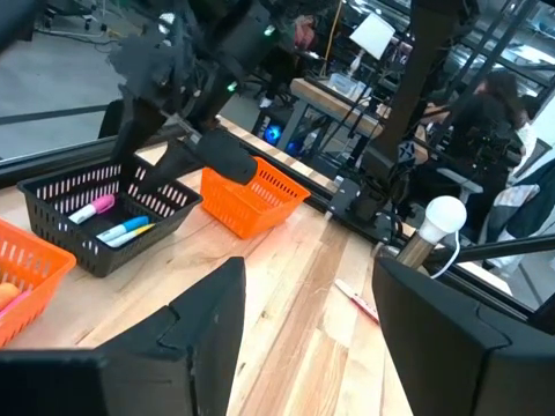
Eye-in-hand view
[request] Pulling the black basket at x=59, y=192 toward the side edge of the photo it's closest to: left or right?
[reply] left
[request] Swinging the camera to the left, is the pink marker at x=103, y=203 lost from view later or earlier than the middle of the current shot?
[reply] later
